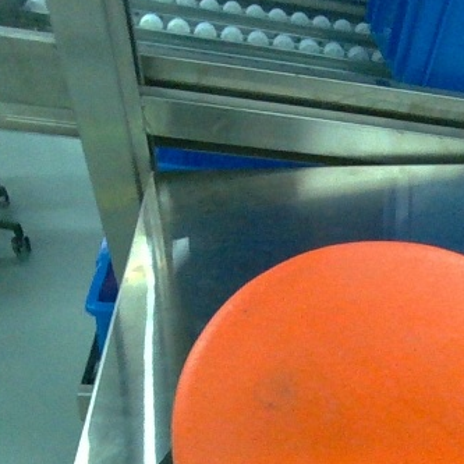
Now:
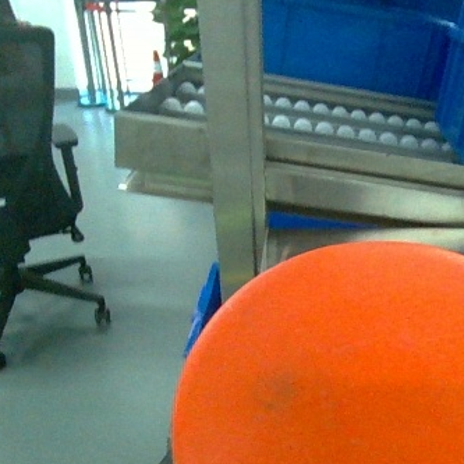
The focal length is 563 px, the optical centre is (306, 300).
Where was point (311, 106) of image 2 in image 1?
[219, 3]
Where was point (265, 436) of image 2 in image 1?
moved
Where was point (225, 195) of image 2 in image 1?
[92, 132]
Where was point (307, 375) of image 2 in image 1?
moved
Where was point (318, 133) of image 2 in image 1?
[223, 40]
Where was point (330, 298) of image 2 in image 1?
moved
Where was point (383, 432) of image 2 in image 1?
moved
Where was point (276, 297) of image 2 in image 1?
moved
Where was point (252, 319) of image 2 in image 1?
moved
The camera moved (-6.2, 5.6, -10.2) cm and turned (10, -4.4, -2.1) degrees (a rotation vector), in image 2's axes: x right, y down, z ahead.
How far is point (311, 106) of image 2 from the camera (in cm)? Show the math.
Match in image 1: (219, 3)
Lens distortion: small
With the camera's turn undone = (219, 3) rotated by (-10, 4.4, 2.1) degrees = (276, 119)
Disparity in x = 276 - 311 = -35 px
Pixels from centre = 276 - 306 = -30 px
Depth = (focal length * move right - pixels from centre * move ahead) / disparity = (563 * (-6.2) - (-30) * (-10.2)) / (-35) = (-3490.6 - 306) / (-35) = -3796.6 / (-35) = 108.5 cm
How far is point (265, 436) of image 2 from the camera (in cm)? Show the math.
Match in image 1: it moved, so can't triangulate
Depth: about 6.2 cm
